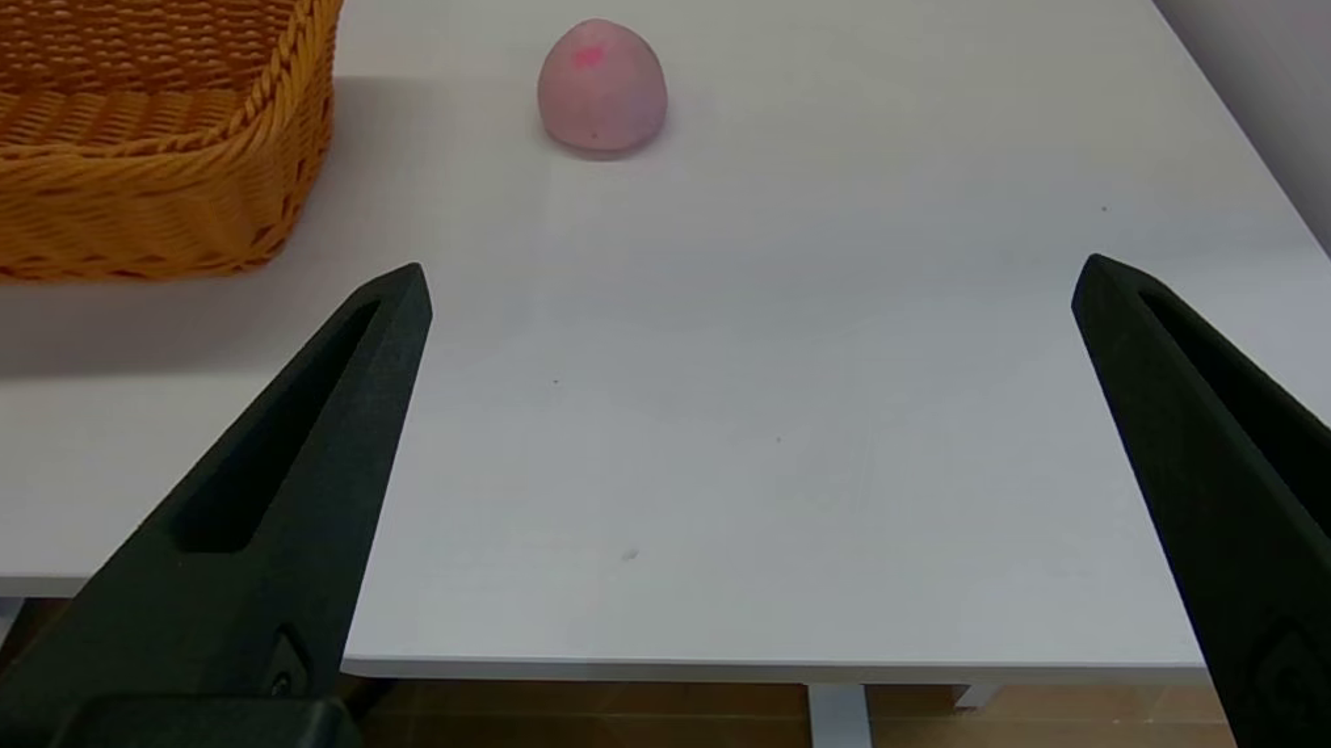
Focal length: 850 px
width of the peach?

6.0 centimetres

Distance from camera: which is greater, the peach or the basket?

the peach

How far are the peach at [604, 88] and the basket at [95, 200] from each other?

20.4 centimetres

